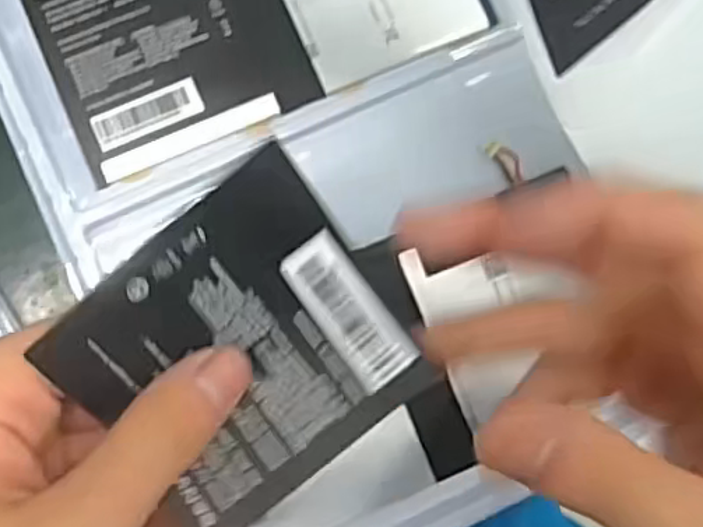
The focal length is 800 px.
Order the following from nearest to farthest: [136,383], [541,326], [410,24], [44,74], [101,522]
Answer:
[101,522] → [136,383] → [541,326] → [44,74] → [410,24]

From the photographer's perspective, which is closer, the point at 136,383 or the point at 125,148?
the point at 136,383

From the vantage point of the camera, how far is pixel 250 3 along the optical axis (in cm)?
31.3

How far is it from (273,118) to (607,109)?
12.2cm

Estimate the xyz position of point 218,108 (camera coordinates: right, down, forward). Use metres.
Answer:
(-0.052, -0.061, 0.308)

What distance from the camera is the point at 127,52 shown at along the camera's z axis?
0.987 ft

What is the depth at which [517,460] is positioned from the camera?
190 mm

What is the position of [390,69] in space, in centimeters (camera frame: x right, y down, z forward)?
(1.5, -7.8, 32.3)

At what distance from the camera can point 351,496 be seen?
31.7 cm

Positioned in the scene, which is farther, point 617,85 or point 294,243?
point 617,85

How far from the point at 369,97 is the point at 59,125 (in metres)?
0.124

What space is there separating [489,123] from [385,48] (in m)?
0.051

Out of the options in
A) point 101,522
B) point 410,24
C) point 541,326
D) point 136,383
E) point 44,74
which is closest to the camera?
point 101,522

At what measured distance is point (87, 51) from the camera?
296 mm

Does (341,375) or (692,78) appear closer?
(341,375)

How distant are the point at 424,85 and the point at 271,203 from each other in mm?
141

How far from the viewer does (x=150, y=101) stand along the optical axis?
301mm

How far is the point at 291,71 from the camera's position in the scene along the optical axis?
316 millimetres

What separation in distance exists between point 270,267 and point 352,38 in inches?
5.78

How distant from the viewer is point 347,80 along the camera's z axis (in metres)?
0.320

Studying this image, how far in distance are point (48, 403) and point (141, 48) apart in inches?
6.56

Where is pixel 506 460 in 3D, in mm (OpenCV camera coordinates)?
(33, 43, 191)

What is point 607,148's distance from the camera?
10.26 inches
